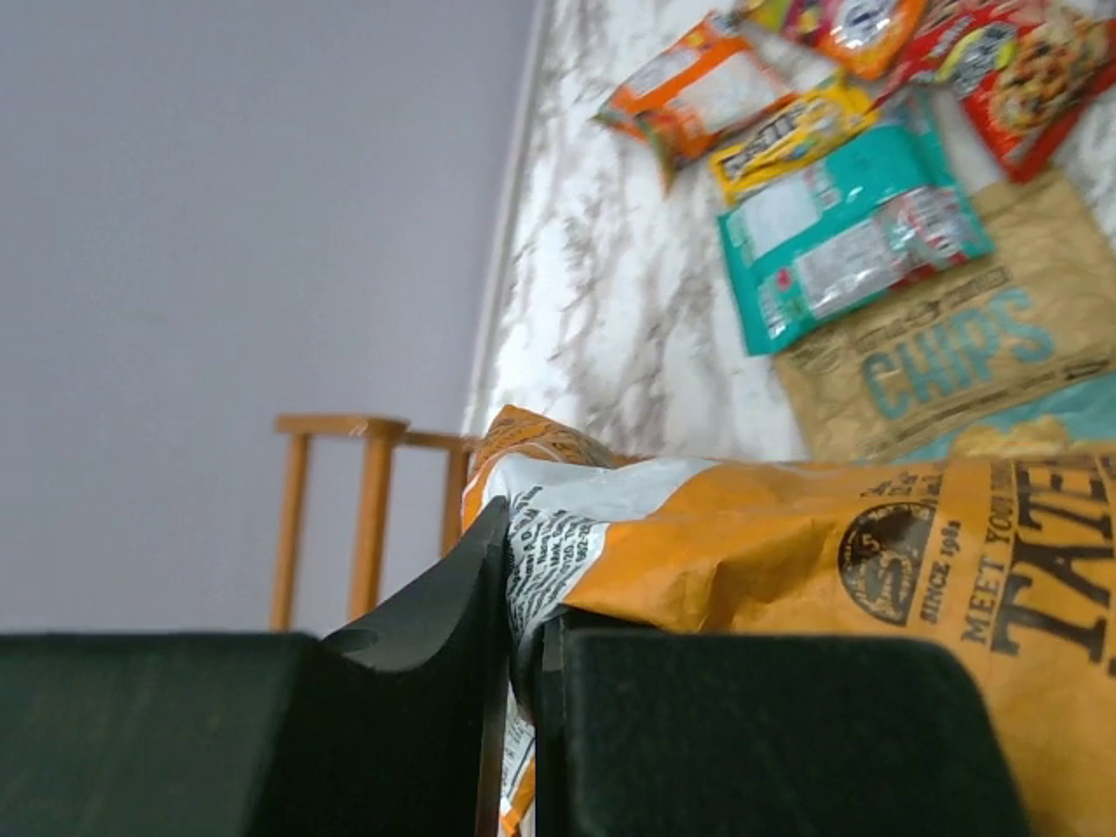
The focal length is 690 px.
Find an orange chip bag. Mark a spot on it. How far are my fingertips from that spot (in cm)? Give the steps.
Where the fingertips would meet: pixel (531, 512), depth ≈ 14.9 cm
Orange chip bag: pixel (707, 86), depth ≈ 56.1 cm
Ahead = object depth - fingertip depth = 56.1 - 14.9 = 41.2 cm
Right of the fingertips ≈ 12.5 cm
Down from the fingertips ≈ -30.0 cm
Total distance = sqrt(ahead^2 + right^2 + down^2) = sqrt(41.2^2 + 12.5^2 + (-30.0)^2) = 52.5 cm
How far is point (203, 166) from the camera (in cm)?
54.5
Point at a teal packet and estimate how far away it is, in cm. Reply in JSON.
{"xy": [874, 218], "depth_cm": 46.7}
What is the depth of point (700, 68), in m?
0.571
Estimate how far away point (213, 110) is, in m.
0.546
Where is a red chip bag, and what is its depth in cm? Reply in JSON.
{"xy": [1024, 61], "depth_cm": 40.8}
